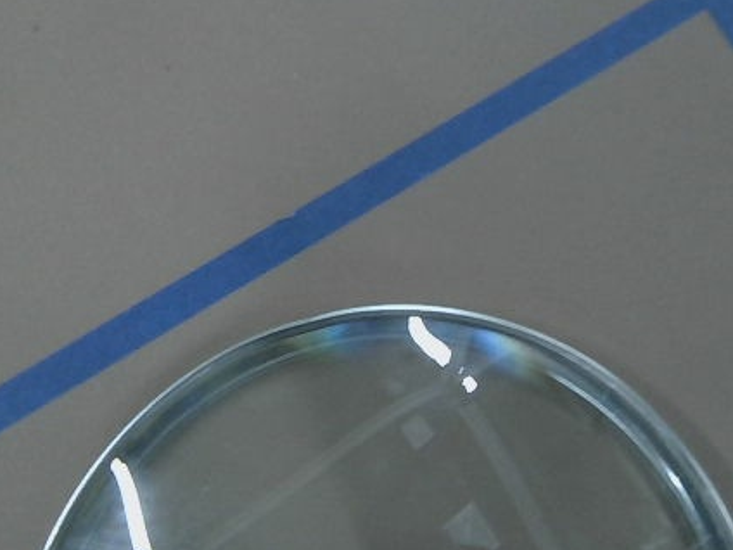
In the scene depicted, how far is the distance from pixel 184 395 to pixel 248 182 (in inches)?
2.22

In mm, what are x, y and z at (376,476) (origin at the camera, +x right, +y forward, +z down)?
(2, 203, 50)

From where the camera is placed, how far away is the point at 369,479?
0.203 metres

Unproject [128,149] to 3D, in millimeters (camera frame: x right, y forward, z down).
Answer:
(-62, 212, -33)

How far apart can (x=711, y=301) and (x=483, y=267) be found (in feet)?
0.200

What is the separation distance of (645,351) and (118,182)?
0.144m

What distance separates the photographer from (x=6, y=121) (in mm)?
212

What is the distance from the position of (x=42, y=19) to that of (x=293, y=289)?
9.9 cm

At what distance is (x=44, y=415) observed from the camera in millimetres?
204

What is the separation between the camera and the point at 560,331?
8.16 inches

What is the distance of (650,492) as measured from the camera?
203 mm

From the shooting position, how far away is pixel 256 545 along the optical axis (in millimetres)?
201

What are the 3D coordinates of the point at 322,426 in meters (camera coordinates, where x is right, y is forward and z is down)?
(-0.011, 0.204, 0.038)

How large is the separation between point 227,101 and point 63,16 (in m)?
0.050

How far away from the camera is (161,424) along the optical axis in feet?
0.670

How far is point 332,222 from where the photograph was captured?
8.28 inches

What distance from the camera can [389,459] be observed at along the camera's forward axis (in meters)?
0.204

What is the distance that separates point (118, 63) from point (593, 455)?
16.1cm
